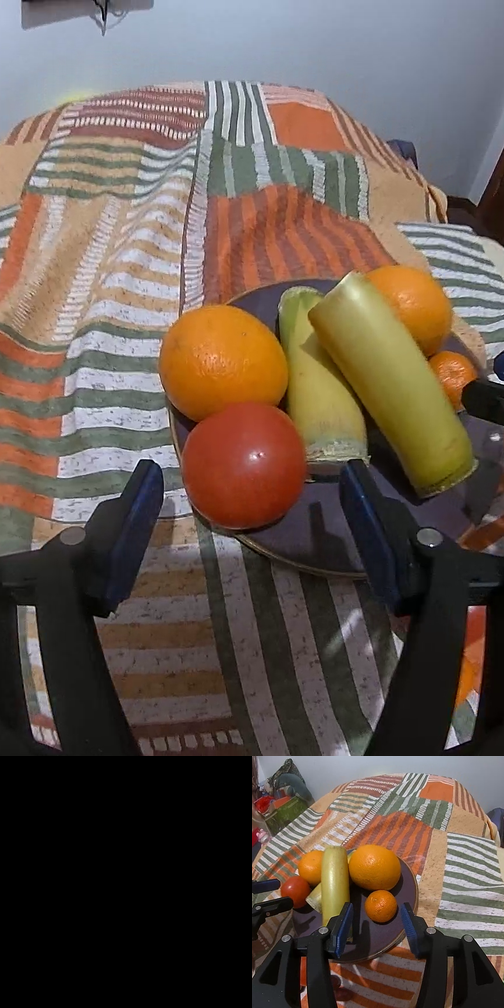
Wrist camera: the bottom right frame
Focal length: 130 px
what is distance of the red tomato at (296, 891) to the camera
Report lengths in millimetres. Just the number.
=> 154
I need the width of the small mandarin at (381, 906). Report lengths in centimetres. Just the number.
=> 3.7
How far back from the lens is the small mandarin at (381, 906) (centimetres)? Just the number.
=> 13.4
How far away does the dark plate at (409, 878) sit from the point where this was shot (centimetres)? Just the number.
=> 16.9
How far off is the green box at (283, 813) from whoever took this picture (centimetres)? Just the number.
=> 102.3
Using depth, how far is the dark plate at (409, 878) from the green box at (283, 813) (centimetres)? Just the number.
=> 150.8
